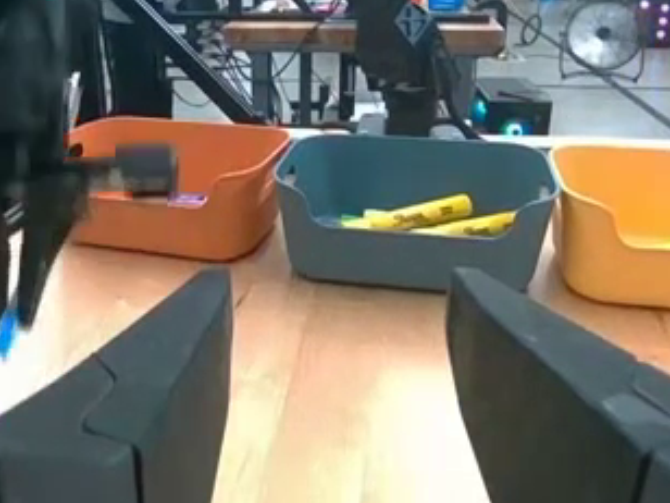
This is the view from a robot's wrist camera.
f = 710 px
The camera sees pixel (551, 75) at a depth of three hundred eighty-one centimetres.
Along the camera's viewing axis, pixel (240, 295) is fifty-three centimetres out.
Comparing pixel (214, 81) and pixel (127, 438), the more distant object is pixel (214, 81).
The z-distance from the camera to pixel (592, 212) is fifty centimetres.
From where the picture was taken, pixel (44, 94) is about thirty-five centimetres away.
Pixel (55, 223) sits thirty-seven centimetres from the camera.
